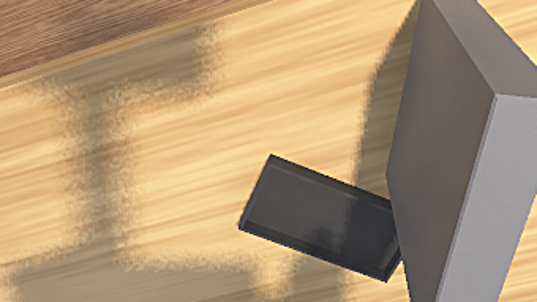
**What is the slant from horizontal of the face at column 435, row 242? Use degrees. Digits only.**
90

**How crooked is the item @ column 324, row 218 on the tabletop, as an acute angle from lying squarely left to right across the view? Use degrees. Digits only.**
22

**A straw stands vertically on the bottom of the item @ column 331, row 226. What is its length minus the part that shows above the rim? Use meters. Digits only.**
0.008

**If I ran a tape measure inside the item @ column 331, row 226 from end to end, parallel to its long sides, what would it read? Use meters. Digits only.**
0.083

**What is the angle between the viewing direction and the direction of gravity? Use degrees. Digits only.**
29

